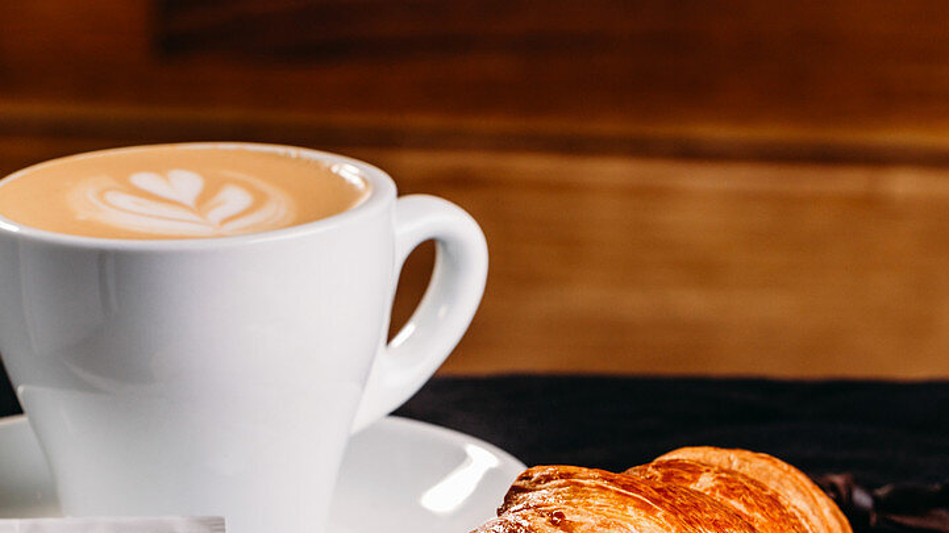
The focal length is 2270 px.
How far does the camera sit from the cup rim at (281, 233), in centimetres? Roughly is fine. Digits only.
47

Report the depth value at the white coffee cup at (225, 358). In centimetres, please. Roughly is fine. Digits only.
48

